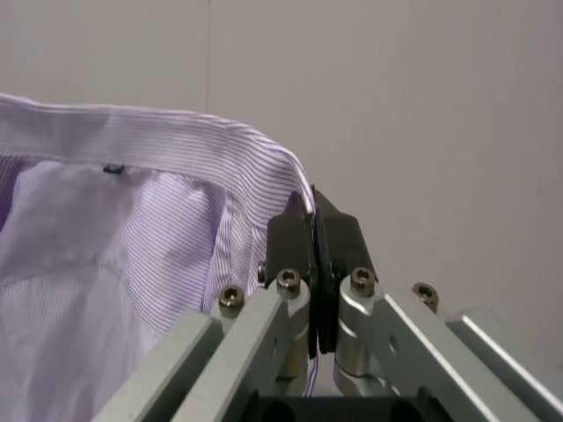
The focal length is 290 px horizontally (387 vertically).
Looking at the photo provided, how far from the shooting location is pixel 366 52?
0.43 metres

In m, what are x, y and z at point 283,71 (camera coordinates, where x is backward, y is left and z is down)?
(-0.467, -0.008, -0.171)

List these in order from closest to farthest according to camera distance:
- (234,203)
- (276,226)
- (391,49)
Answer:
(276,226)
(234,203)
(391,49)

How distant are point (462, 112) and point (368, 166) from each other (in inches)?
5.58

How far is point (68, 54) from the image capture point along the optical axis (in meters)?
0.55

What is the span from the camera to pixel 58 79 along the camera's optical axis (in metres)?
0.57

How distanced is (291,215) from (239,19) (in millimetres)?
431

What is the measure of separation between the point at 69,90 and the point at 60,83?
25 millimetres

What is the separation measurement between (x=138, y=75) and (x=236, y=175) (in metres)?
0.46

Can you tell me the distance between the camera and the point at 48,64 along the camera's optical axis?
571 mm

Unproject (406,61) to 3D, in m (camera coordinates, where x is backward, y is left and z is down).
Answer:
(-0.420, -0.189, -0.167)

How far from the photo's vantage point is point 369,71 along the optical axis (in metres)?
0.44

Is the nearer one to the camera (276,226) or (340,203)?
(276,226)

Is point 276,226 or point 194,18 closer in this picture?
point 276,226

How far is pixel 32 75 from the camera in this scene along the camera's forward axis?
587 mm

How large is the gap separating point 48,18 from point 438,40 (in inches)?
27.45

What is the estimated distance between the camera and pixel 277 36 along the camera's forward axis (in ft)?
1.52

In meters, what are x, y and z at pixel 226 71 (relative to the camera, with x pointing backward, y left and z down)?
(-0.488, 0.089, -0.179)

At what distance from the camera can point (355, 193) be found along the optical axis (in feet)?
1.54

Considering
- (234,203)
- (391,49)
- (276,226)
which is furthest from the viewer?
(391,49)

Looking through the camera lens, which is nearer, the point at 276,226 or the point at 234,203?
the point at 276,226

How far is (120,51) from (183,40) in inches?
5.05

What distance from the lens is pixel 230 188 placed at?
0.18 meters
